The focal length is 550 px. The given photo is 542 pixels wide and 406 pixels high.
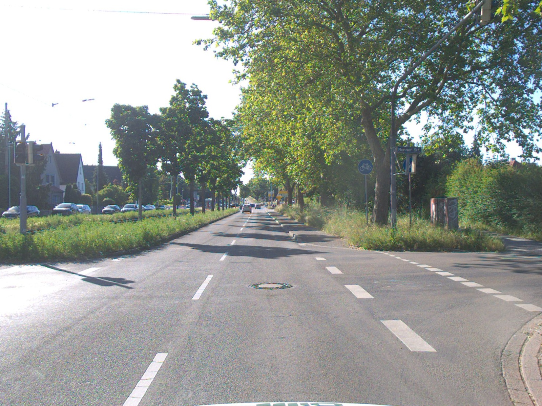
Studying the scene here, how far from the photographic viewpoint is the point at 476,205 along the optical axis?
24677mm

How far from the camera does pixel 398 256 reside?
1487 centimetres

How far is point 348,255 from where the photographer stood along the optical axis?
15555mm

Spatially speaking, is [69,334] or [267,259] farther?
[267,259]

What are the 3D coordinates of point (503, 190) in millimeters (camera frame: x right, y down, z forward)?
(9357, -472, 22020)

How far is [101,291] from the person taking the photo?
927 cm

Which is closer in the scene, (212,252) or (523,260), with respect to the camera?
(523,260)

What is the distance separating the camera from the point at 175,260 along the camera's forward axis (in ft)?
47.5

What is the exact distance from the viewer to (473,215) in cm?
2480

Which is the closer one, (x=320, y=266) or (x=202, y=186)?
(x=320, y=266)

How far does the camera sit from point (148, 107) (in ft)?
82.1

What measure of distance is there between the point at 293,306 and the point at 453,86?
52.7 ft

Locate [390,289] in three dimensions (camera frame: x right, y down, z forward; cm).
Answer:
(204, 142, 938)

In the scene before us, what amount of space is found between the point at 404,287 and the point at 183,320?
14.3ft

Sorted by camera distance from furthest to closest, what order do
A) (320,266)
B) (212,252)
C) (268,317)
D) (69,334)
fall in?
1. (212,252)
2. (320,266)
3. (268,317)
4. (69,334)

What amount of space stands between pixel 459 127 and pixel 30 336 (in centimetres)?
2215

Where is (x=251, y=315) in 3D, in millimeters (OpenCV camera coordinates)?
(-264, 1422, 7244)

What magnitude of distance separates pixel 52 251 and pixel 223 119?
105 feet

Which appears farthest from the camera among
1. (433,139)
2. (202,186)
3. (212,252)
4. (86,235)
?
(202,186)

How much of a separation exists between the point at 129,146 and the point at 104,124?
1545 millimetres

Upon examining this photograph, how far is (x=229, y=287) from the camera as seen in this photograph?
9779 mm

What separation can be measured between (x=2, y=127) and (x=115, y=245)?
48945 mm

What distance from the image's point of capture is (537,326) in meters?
6.70
